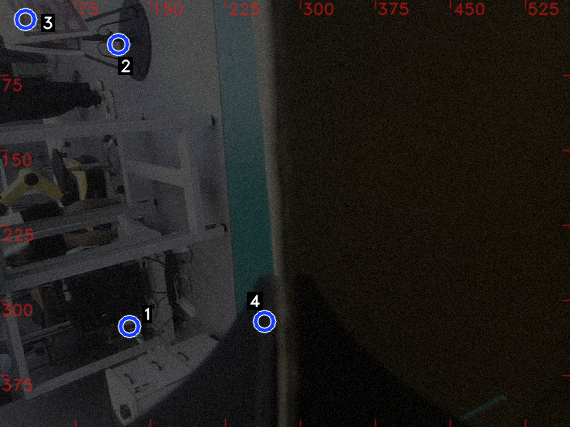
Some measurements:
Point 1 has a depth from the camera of 3.80 m.
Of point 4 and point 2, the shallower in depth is point 4.
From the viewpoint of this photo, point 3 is 2.52 m away.
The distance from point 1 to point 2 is 2.31 m.
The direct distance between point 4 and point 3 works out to 3.00 m.
